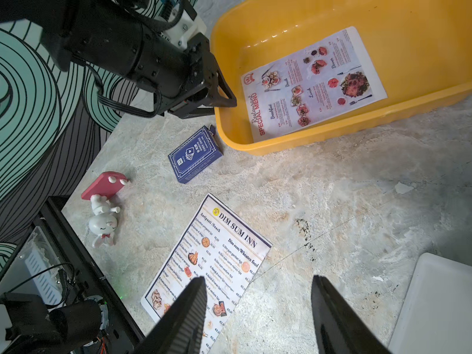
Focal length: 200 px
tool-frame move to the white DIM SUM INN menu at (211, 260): Left 2.8 inches; down 6.6 inches; forward 6.5 inches.
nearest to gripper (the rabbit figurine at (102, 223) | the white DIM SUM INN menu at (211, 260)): The white DIM SUM INN menu.
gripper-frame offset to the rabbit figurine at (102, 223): Left 11.3 inches; down 6.0 inches; forward 9.0 inches.
